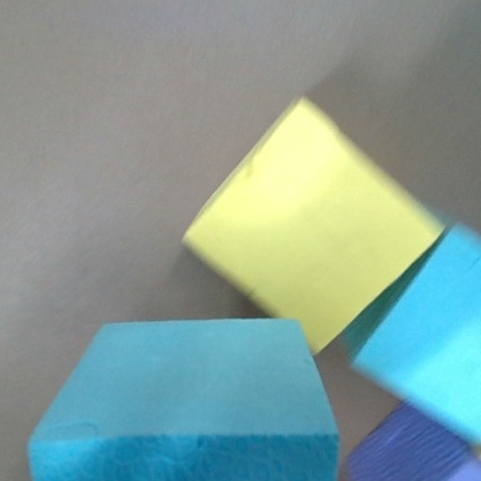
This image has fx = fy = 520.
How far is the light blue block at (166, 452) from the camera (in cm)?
9.8
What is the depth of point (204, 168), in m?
0.23
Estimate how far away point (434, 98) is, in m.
0.21
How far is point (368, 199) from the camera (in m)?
0.16
